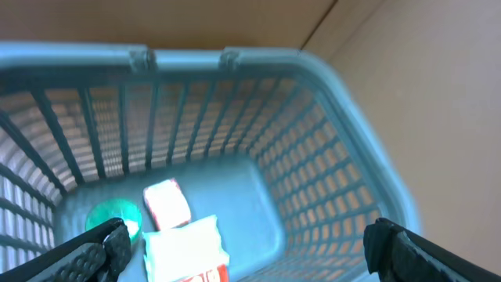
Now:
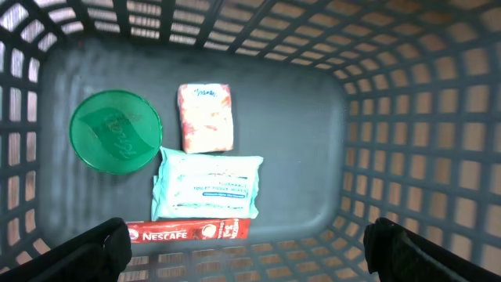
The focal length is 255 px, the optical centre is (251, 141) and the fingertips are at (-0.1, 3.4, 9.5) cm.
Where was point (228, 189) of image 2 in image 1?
[199, 245]
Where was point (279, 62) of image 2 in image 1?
[200, 155]
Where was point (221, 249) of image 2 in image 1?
out of view
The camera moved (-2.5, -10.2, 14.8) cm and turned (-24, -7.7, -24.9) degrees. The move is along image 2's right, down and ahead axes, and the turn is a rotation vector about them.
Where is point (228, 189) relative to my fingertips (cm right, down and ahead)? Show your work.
Match in image 1: (199, 245)
Lens distortion: small
Corrected for the turn = (199, 245) rotated by (24, 7.7, 24.9) degrees = (222, 113)
Parallax in y = 113 - 189 = -76 px
Pixels from centre = 113 - 141 = -28 px
Depth = (focal length * move down - pixels from centre * move ahead) / parallax = (255 * (-10.2) - (-28) * 14.8) / (-76) = (-2601 - (-414.4)) / (-76) = -2186.6 / (-76) = 28.8 cm
Right of the camera = (x - centre x) * depth / focal length = (228 - 251) * 28.8 / 255 = -2.6 cm
Down from the camera = (y - centre y) * depth / focal length = (189 - 141) * 28.8 / 255 = 5.4 cm
Offset = (right, down, depth) - fingertips = (-2.6, 5.4, 28.8) - (-0.1, 3.4, 9.5) = (-2.5, 2.0, 19.3) cm
Between the fingers? no
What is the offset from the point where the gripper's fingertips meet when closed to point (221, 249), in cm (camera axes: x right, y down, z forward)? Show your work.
Match in image 1: out of view, so can't triangulate
Depth by eye ≈ 29.6 cm
Right of the camera = (x - centre x) * depth / focal length = (221 - 251) * 29.6 / 255 = -3.5 cm
Down from the camera = (y - centre y) * depth / focal length = (249 - 141) * 29.6 / 255 = 12.5 cm
Offset = (right, down, depth) - fingertips = (-3.5, 12.5, 29.6) - (-0.1, 3.4, 9.5) = (-3.4, 9.1, 20.1) cm
Between the fingers? no
